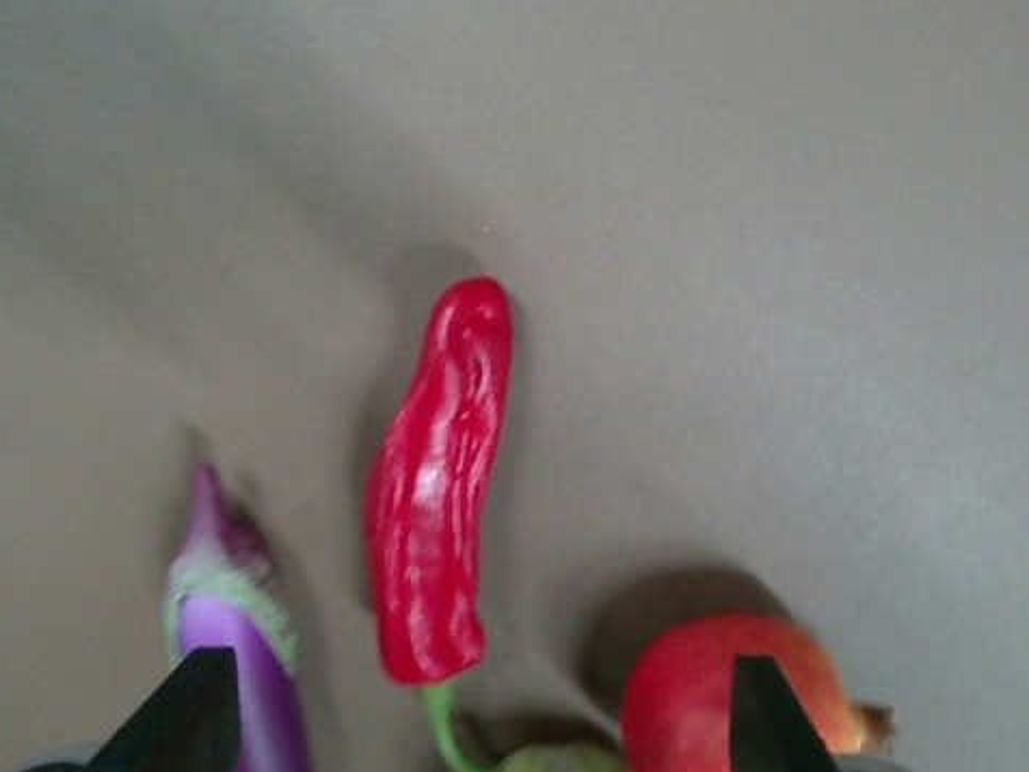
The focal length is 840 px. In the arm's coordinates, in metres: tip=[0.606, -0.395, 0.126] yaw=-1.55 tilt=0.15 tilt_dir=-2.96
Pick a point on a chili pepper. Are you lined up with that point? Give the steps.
Chili pepper: at (429, 478)
Where the gripper would land: (499, 478)
Offset right in the picture ~ -0.020 m
Offset up in the picture ~ 0.012 m
Picture right, in the arm's axes = (cos(yaw), sin(yaw)) = (cos(-1.55), sin(-1.55)) = (0.021, -1.000)
Picture up, in the arm's axes = (-sin(yaw), cos(yaw)) = (1.000, 0.021)
Move = offset right * picture right + offset up * picture up = -0.020 * (0.021, -1.000) + 0.012 * (1.000, 0.021) = (0.012, 0.020) m
Target = tip + move = (0.606, -0.395) + (0.012, 0.020) = (0.618, -0.375) m
Length of the move = sqrt(0.012**2 + 0.020**2) = 0.023 m
Lined up (within 0.02 m)? 0.023 >= 0.02, so no
